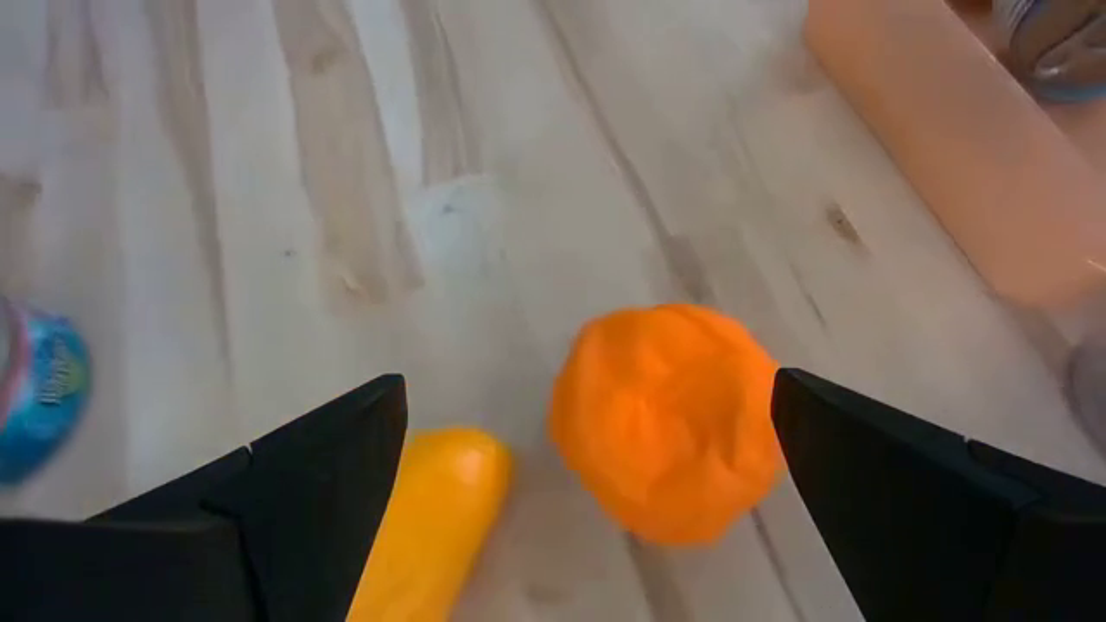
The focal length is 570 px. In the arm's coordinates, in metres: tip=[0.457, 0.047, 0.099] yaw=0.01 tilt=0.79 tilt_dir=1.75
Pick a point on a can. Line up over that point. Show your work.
Can: pixel (44, 351)
Where the gripper would land: (618, 448)
Offset right in the image ≈ -0.223 m
Offset up in the image ≈ 0.044 m
Image right, in the arm's axes = (cos(yaw), sin(yaw)) = (cos(0.01), sin(0.01)) = (1.000, 0.010)
Image up, in the arm's axes = (-sin(yaw), cos(yaw)) = (-0.010, 1.000)
Move = offset right × image right + offset up × image up = -0.223 × (1.000, 0.010) + 0.044 × (-0.010, 1.000) = (-0.223, 0.042) m
Target = tip + move = (0.457, 0.047) + (-0.223, 0.042) = (0.234, 0.089) m
Distance to move = √((-0.223)² + 0.042²) = 0.227 m
Already lined up (within 0.02 m)? 0.227 ≥ 0.02, so no
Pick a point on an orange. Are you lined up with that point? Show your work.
Orange: pixel (662, 432)
Where the gripper would land: (618, 448)
Offset right in the image ≈ 0.013 m
Offset up in the image ≈ 0.004 m
Image right, in the arm's axes = (cos(yaw), sin(yaw)) = (cos(0.01), sin(0.01)) = (1.000, 0.010)
Image up, in the arm's axes = (-sin(yaw), cos(yaw)) = (-0.010, 1.000)
Move = offset right × image right + offset up × image up = 0.013 × (1.000, 0.010) + 0.004 × (-0.010, 1.000) = (0.013, 0.004) m
Target = tip + move = (0.457, 0.047) + (0.013, 0.004) = (0.470, 0.051) m
Distance to move = √(0.013² + 0.004²) = 0.014 m
Lined up (within 0.02 m)? 0.014 < 0.02, so yes
